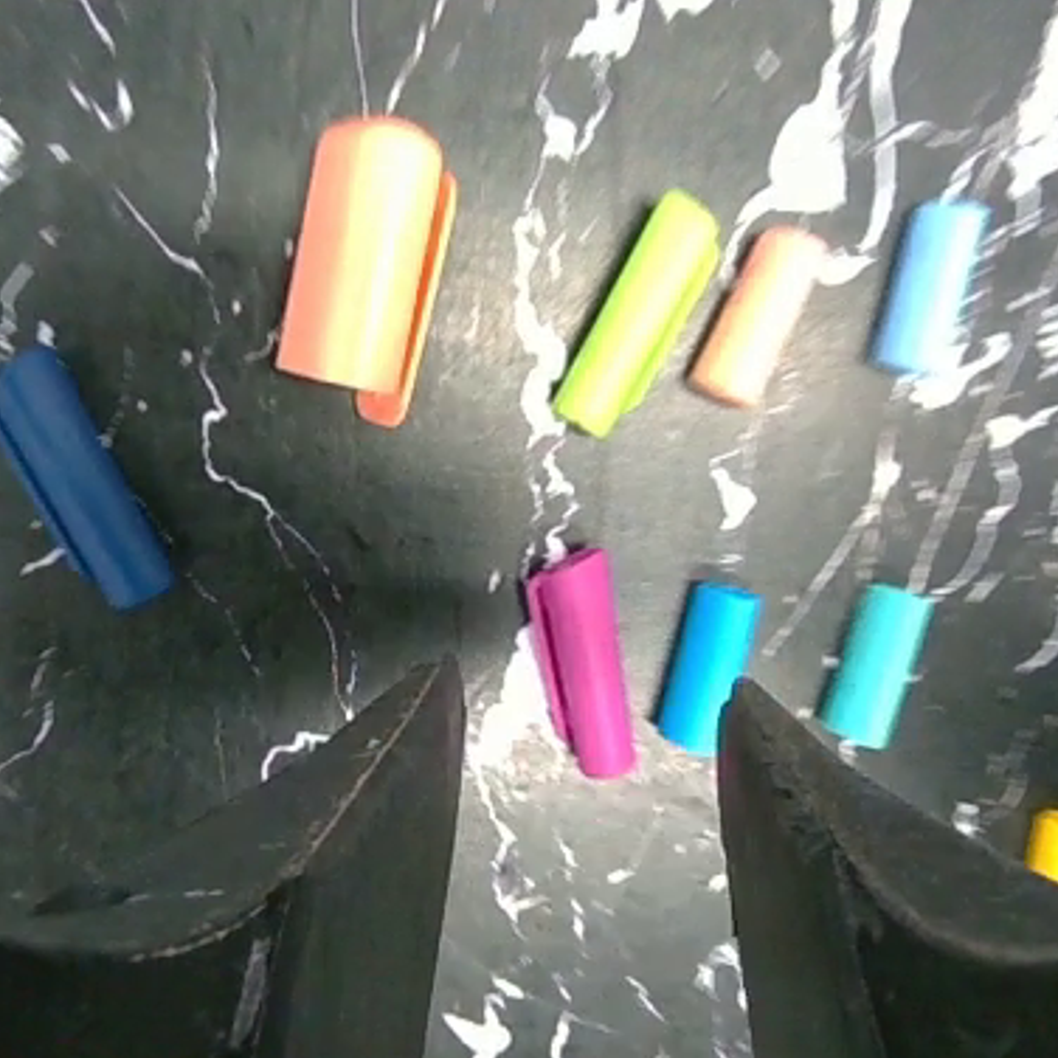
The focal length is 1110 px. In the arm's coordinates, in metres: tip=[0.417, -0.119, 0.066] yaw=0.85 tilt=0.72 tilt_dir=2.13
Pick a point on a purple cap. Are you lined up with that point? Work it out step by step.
Purple cap: pixel (572, 592)
Spot straight below the gripper: (520, 611)
Gap right in the image ≈ 0.008 m
Gap up in the image ≈ 0.004 m
Image right, in the arm's axes = (cos(yaw), sin(yaw)) = (cos(0.85), sin(0.85)) = (0.660, 0.751)
Image up, in the arm's axes = (-sin(yaw), cos(yaw)) = (-0.751, 0.660)
Move = gap right × image right + gap up × image up = 0.008 × (0.660, 0.751) + 0.004 × (-0.751, 0.660) = (0.002, 0.009) m
Target = tip + move = (0.417, -0.119) + (0.002, 0.009) = (0.419, -0.110) m
Distance to move = √(0.002² + 0.009²) = 0.009 m
Lined up (within 0.02 m)? 0.009 < 0.02, so yes
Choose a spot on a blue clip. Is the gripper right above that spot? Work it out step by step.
Blue clip: pixel (46, 434)
Spot straight below the gripper: (520, 611)
Gap right in the image ≈ -0.074 m
Gap up in the image ≈ 0.033 m
Image right, in the arm's axes = (cos(yaw), sin(yaw)) = (cos(0.85), sin(0.85)) = (0.660, 0.751)
Image up, in the arm's axes = (-sin(yaw), cos(yaw)) = (-0.751, 0.660)
Move = gap right × image right + gap up × image up = -0.074 × (0.660, 0.751) + 0.033 × (-0.751, 0.660) = (-0.074, -0.034) m
Target = tip + move = (0.417, -0.119) + (-0.074, -0.034) = (0.343, -0.153) m
Distance to move = √((-0.074)² + (-0.034)²) = 0.081 m
Lined up (within 0.02 m)? 0.081 ≥ 0.02, so no
